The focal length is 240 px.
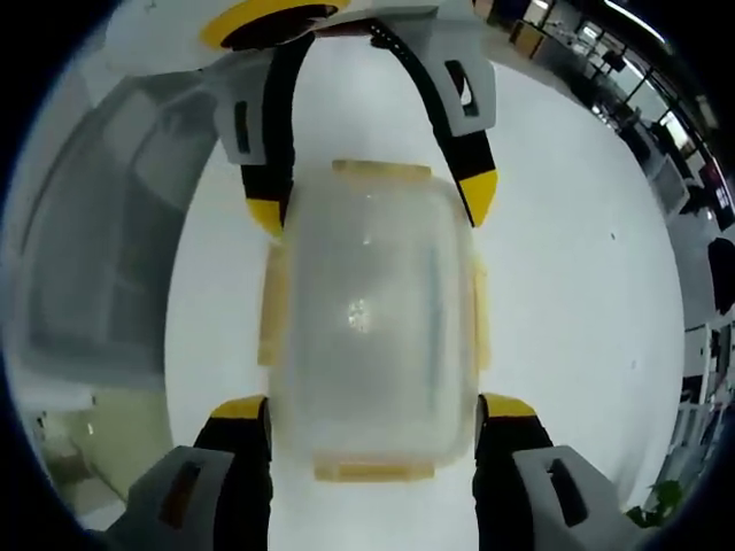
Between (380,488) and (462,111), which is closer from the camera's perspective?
(462,111)

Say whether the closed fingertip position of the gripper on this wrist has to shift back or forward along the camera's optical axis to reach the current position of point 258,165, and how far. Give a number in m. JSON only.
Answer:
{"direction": "back", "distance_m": 0.037}

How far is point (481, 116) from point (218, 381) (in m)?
0.240

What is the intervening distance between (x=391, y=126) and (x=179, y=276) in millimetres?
275

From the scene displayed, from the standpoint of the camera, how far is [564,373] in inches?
7.13

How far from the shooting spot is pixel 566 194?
24.3cm

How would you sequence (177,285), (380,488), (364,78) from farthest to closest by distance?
(364,78)
(177,285)
(380,488)

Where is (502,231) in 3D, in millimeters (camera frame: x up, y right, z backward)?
(51, 131, -213)

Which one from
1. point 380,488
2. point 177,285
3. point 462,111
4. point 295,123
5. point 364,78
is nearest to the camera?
point 462,111

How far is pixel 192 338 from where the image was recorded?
0.167 metres

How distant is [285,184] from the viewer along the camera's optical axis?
105mm

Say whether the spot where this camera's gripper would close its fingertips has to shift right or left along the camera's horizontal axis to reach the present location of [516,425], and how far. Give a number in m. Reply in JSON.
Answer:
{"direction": "right", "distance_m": 0.042}

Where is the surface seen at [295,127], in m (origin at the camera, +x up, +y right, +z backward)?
(0.179, -0.087, -0.230)

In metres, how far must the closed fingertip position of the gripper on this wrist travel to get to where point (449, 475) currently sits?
0.128

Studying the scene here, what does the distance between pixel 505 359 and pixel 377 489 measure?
0.157 m

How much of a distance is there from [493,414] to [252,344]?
6.74 inches

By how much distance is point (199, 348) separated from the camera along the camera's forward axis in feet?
0.545

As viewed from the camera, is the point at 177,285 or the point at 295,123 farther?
the point at 295,123

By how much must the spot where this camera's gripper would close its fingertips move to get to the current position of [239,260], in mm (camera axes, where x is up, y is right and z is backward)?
(75, -125, -60)

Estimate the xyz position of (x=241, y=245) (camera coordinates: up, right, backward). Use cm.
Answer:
(3.3, -11.4, -19.1)

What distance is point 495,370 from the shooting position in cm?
17.9

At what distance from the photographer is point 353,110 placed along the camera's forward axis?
24.3cm

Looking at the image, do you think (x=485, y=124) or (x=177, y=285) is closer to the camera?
(x=485, y=124)

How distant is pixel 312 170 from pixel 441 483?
12.39 inches

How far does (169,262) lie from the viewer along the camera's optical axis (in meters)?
0.192

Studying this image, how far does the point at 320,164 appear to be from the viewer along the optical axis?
0.217 meters
